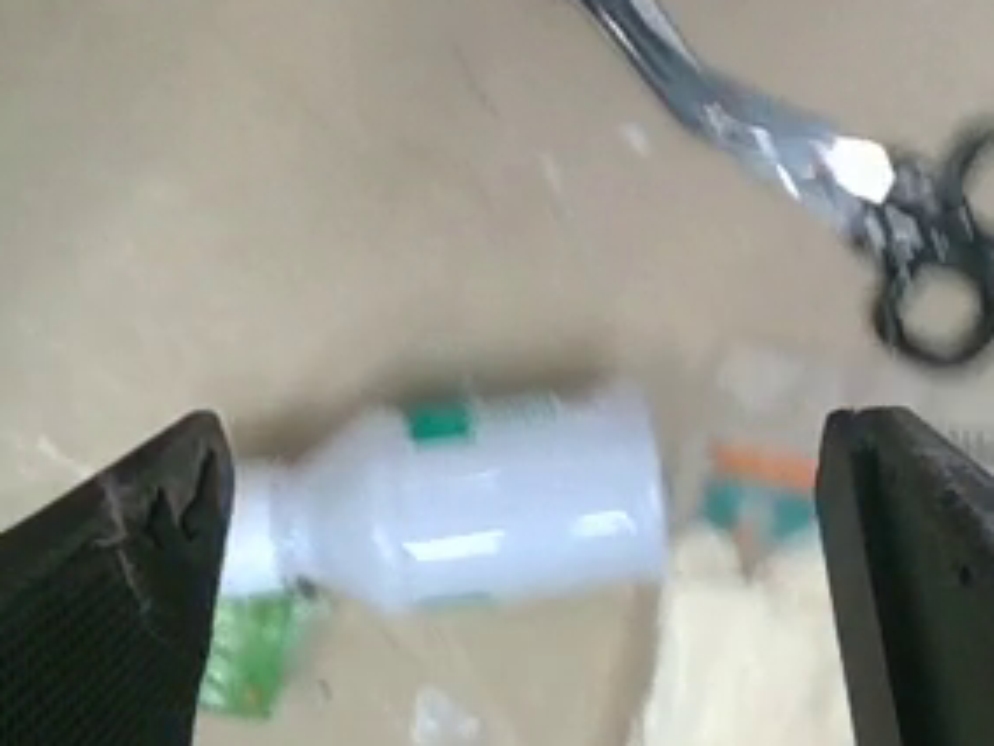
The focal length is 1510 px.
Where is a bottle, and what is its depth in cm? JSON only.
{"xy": [474, 502], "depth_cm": 32.3}
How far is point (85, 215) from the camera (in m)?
0.344
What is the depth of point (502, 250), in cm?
36.0
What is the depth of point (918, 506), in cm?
12.8
